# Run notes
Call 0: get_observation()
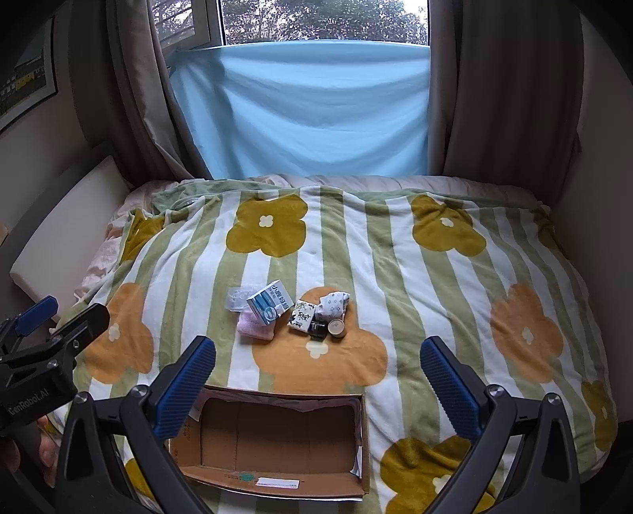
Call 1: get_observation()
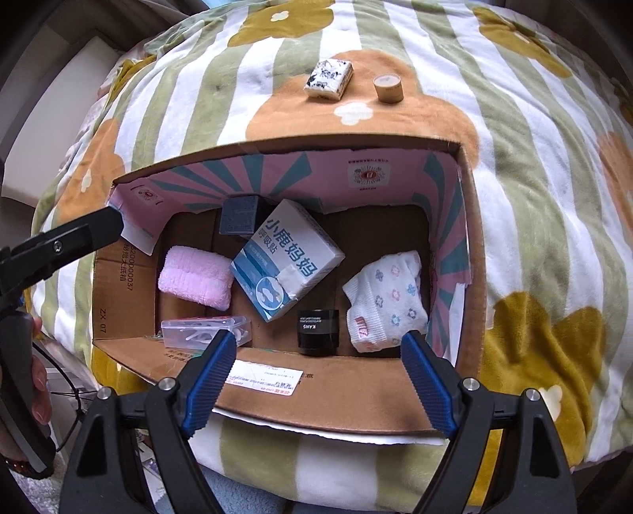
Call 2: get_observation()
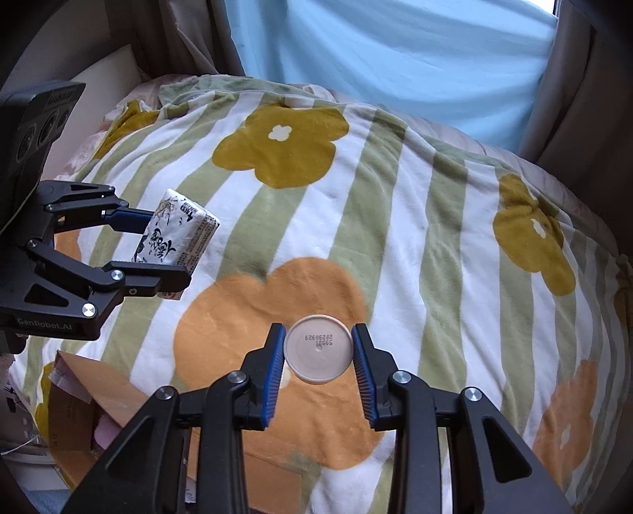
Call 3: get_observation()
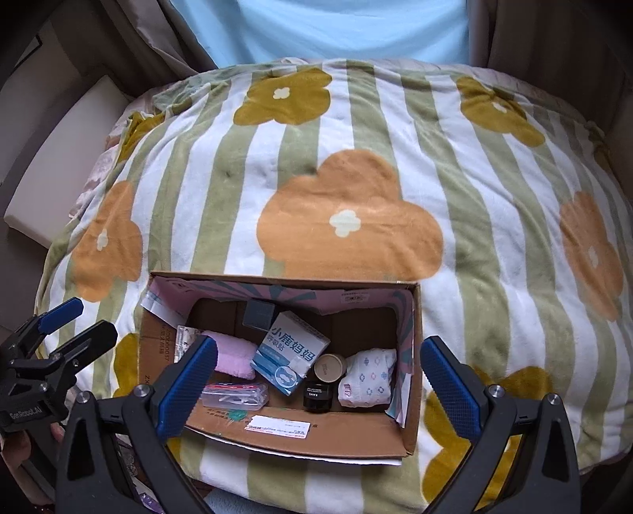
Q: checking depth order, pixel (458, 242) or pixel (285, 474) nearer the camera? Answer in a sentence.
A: It looks like pixel (285, 474) is nearer.
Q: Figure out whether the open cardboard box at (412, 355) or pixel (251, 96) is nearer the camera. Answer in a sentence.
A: The open cardboard box at (412, 355) is closest.
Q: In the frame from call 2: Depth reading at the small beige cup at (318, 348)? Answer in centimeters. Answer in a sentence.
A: The camera is 11.4 cm from the small beige cup at (318, 348).
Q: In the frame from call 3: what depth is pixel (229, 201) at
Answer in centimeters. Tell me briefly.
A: Somewhere near 40.5 cm.
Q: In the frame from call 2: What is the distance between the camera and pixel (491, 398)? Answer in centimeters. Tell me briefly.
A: Close to 21.1 cm.
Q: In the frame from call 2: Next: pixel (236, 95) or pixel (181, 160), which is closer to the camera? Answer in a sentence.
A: Pixel (181, 160) sits closer.
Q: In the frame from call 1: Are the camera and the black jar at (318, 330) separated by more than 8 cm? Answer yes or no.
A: Yes.
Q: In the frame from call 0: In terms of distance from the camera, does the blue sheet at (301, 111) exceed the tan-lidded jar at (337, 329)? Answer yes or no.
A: Yes.
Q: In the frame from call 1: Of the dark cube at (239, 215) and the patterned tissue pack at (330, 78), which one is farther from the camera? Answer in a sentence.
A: The patterned tissue pack is further away.
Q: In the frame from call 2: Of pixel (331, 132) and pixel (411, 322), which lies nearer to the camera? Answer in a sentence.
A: Pixel (411, 322) is nearer the lens.
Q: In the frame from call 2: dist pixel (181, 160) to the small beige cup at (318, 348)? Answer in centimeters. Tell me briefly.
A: ~45.5 cm
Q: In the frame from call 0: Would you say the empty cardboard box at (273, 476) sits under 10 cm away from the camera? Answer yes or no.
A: No.
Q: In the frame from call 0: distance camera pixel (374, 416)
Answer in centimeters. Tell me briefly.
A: 37.3 cm.
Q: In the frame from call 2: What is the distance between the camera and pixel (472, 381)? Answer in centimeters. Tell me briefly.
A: Approximately 22.6 cm.
